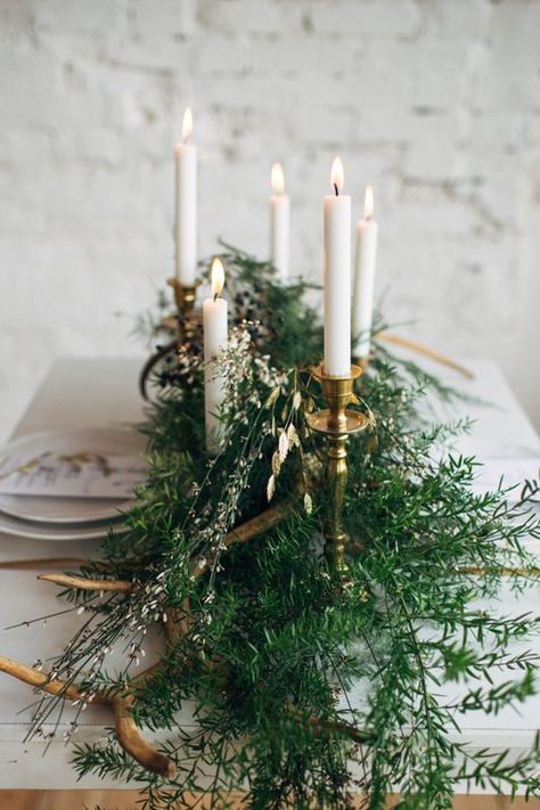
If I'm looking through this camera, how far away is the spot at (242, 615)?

1.23 m

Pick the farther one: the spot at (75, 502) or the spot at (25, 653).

The spot at (75, 502)

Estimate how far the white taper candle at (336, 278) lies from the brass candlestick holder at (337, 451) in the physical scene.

0.16 m

